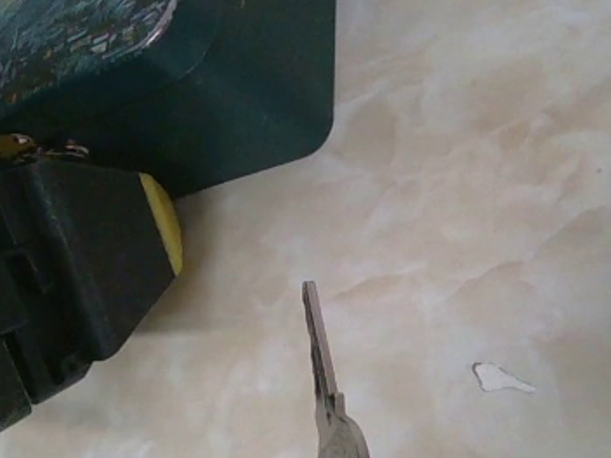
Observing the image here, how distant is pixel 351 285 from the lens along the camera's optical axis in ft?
0.68

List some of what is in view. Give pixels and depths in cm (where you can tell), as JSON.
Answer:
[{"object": "small brassy fitting", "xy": [11, 148], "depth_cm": 22.2}, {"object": "tin", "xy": [240, 21], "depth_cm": 19.5}, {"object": "key", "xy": [325, 382]}]

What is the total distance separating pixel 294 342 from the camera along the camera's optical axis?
0.695ft

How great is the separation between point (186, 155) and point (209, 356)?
68 millimetres

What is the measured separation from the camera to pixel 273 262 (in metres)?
0.23

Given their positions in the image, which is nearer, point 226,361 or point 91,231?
point 91,231

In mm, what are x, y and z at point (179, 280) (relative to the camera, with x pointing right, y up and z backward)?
(-46, -19, -253)

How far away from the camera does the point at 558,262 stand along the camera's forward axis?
170 millimetres

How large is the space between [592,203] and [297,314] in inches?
3.68

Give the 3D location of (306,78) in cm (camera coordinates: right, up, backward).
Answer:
(0.0, 4.8, -22.1)

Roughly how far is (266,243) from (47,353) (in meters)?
0.08

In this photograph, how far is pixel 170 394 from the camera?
0.777 ft

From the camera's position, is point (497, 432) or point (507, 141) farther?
point (507, 141)

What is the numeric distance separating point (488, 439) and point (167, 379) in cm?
12.0

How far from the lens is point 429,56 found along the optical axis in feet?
0.71

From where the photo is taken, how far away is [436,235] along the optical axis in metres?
0.19

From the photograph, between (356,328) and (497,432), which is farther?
(356,328)

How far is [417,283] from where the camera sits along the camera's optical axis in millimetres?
193
